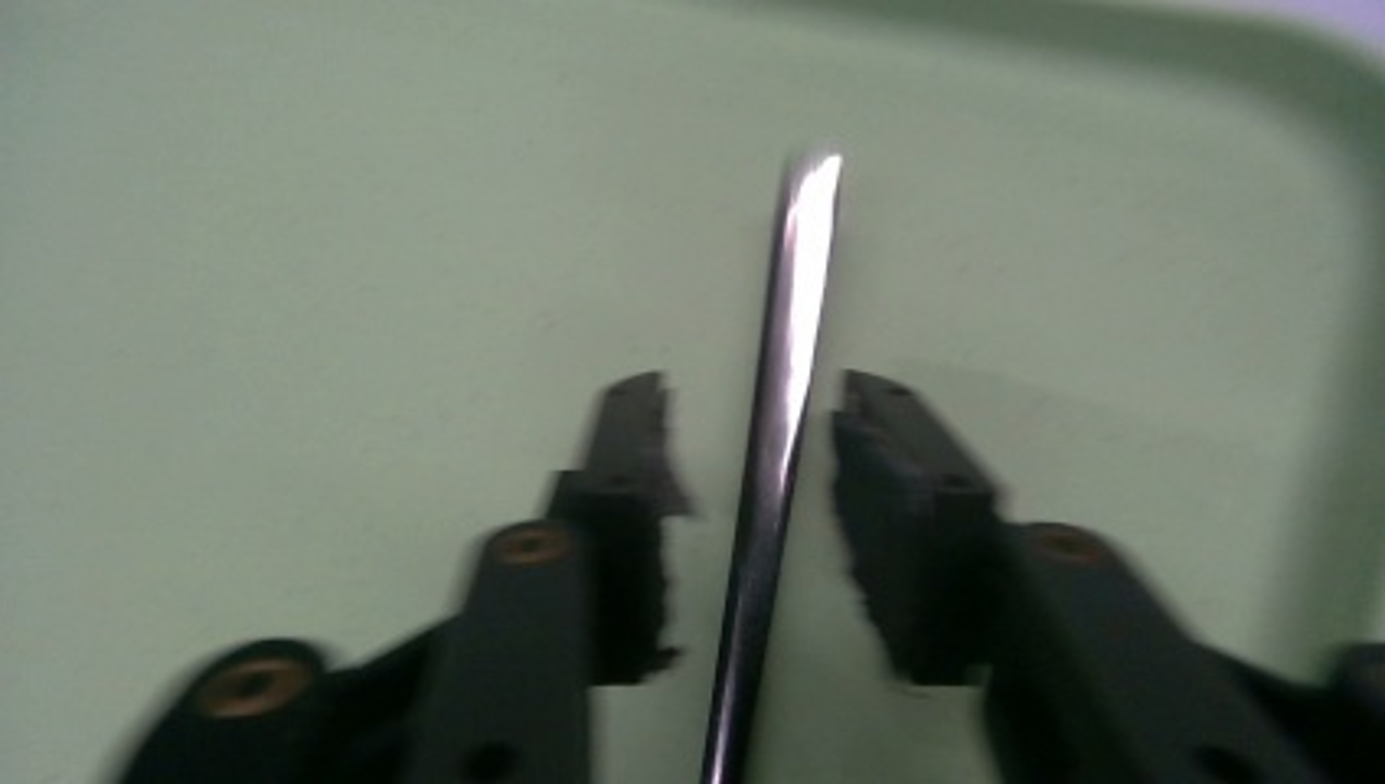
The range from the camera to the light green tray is 156 mm.
